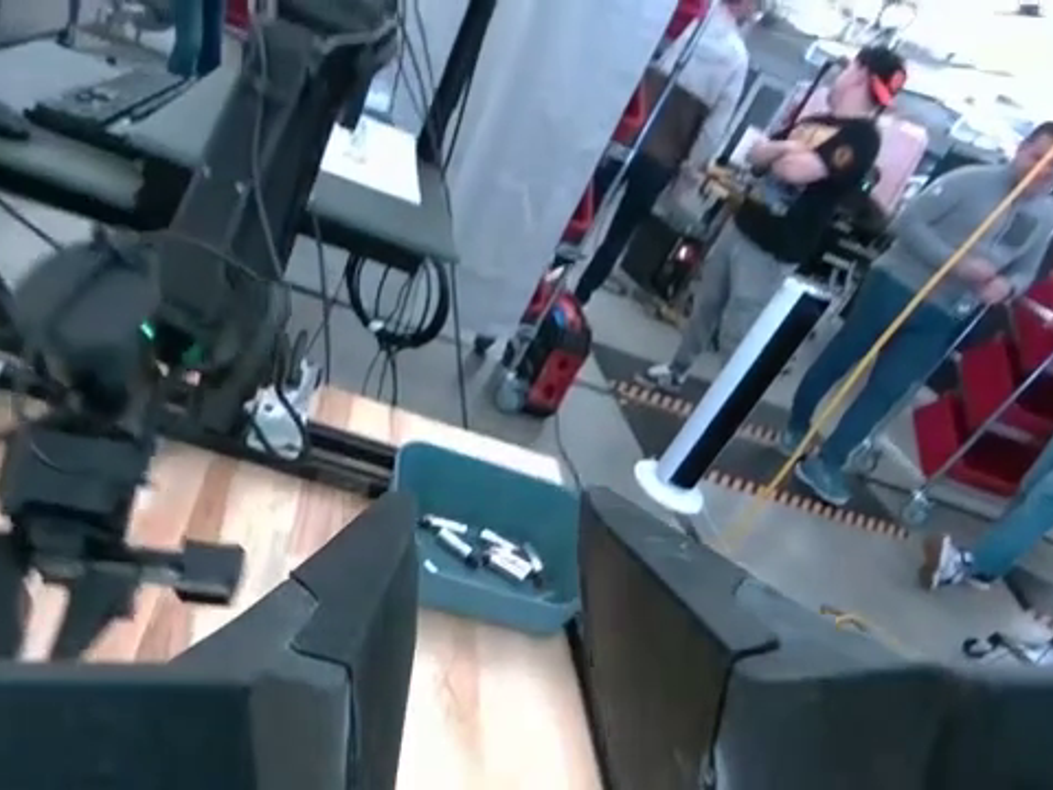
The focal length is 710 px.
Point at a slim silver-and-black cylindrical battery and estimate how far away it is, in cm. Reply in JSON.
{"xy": [670, 472], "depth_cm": 276.4}
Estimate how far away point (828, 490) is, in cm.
335.1
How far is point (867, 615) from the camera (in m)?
2.60
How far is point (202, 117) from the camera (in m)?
1.05
